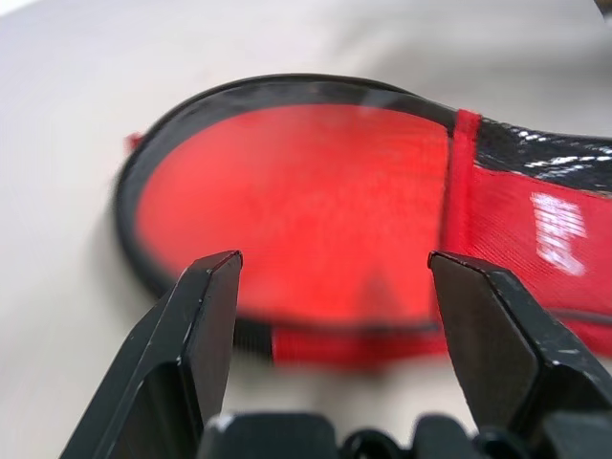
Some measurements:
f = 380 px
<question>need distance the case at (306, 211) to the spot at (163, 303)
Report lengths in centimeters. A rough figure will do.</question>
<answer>roughly 11 cm</answer>
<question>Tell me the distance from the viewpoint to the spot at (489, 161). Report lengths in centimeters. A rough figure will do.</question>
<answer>roughly 19 cm</answer>
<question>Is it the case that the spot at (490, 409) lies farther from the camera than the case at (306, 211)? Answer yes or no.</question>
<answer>no</answer>
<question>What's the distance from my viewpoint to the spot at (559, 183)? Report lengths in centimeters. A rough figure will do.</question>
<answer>roughly 17 cm</answer>
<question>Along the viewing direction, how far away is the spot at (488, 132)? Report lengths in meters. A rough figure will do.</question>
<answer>roughly 0.20 m</answer>
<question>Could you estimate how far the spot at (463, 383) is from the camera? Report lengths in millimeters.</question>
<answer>roughly 82 mm</answer>
